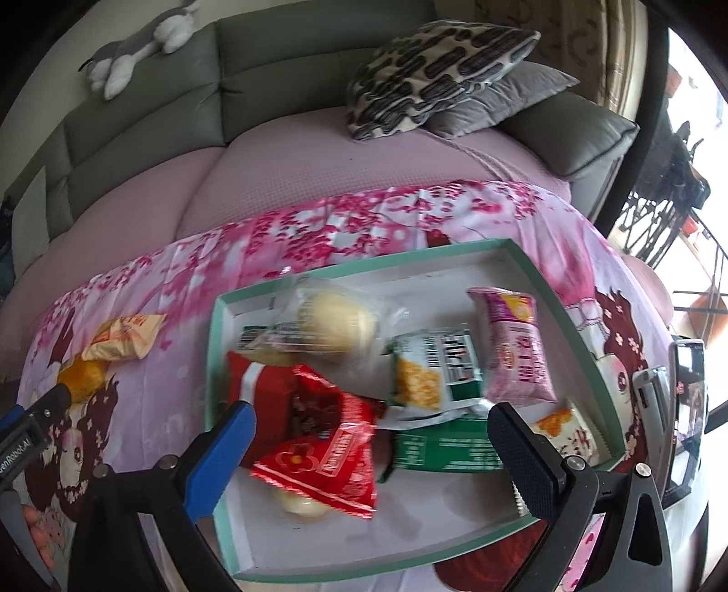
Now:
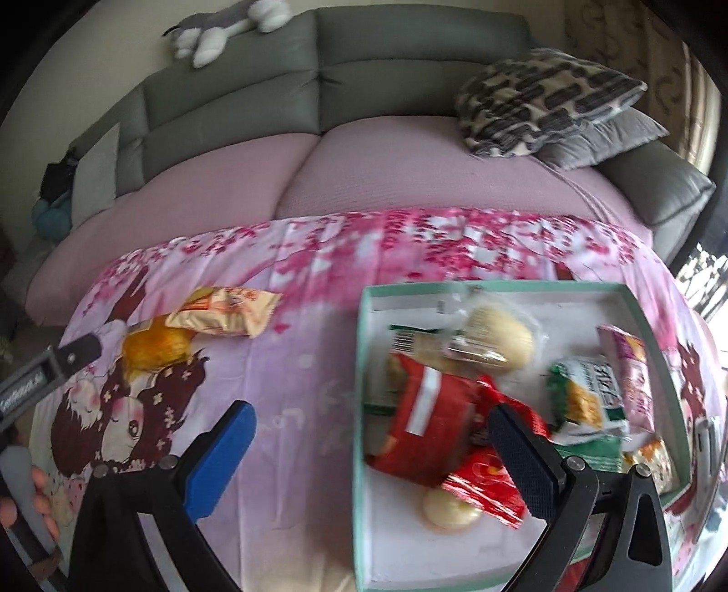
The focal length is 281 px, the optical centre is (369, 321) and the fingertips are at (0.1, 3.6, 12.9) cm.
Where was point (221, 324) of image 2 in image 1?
[119, 351]
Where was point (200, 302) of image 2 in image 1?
[103, 334]
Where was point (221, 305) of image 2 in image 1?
[118, 334]
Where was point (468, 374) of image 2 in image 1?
[294, 364]
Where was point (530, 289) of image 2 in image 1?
[385, 265]
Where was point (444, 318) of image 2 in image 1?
[273, 313]
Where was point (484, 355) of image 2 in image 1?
[307, 344]
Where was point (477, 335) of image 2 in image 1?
[294, 325]
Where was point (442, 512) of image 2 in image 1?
[289, 500]
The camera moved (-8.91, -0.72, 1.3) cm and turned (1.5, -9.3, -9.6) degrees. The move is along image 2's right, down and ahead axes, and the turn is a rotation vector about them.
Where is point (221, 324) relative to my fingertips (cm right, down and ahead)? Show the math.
Same point in image 1: (119, 351)
Lens distortion: too large to triangulate
Estimated depth ≈ 22.5 cm
Right of the camera ≈ -13.2 cm
Down from the camera ≈ 0.3 cm
Offset = (right, down, depth) - fingertips = (-13.2, 0.3, 22.5) - (0.1, 3.6, 12.9) = (-13.3, -3.3, 9.6) cm
Would closing now pinch that exact spot? no
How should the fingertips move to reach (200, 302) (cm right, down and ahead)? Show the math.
Same point in image 1: (103, 334)
Lens distortion: too large to triangulate
Estimated depth ≈ 22.6 cm
Right of the camera ≈ -15.7 cm
Down from the camera ≈ -1.8 cm
Offset = (right, down, depth) - fingertips = (-15.7, -1.8, 22.6) - (0.1, 3.6, 12.9) = (-15.8, -5.4, 9.7) cm
Would closing now pinch that exact spot? no
